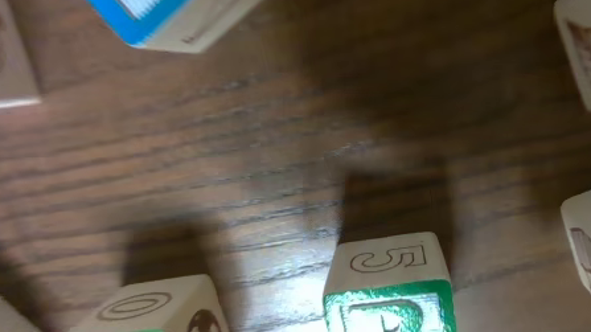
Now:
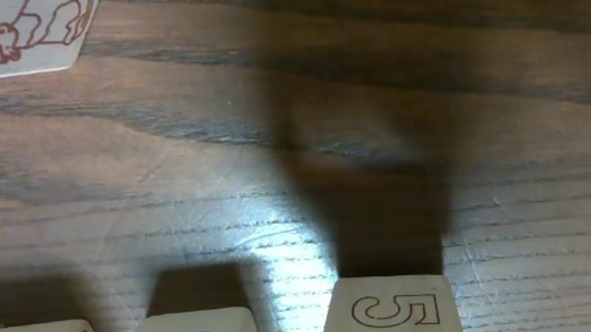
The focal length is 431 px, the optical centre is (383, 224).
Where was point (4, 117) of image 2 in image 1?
out of view
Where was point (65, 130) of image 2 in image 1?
out of view
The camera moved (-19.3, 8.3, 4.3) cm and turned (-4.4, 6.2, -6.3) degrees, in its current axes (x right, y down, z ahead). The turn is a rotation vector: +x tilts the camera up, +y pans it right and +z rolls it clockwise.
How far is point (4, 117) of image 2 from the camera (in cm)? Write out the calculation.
In image 1: out of view, so can't triangulate
Estimated depth ≈ 9.6 cm
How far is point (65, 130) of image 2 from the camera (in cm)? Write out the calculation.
In image 1: out of view, so can't triangulate
Estimated depth ≈ 9.8 cm
